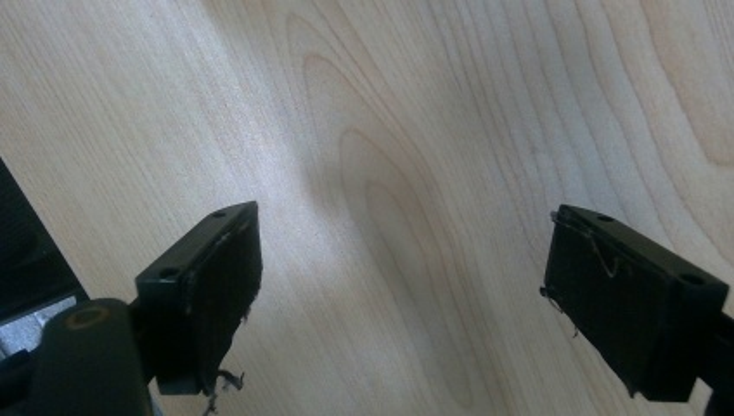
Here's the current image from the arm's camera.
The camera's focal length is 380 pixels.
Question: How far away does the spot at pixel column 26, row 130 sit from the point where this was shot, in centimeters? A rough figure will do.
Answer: 14 cm

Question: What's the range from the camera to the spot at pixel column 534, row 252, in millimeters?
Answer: 148 mm

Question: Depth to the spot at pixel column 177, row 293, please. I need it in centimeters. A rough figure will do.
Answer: 6 cm

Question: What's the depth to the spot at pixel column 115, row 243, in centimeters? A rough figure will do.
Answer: 15 cm

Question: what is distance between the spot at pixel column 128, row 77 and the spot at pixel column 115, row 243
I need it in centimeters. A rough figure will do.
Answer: 7 cm

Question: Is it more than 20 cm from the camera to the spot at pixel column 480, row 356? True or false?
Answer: false

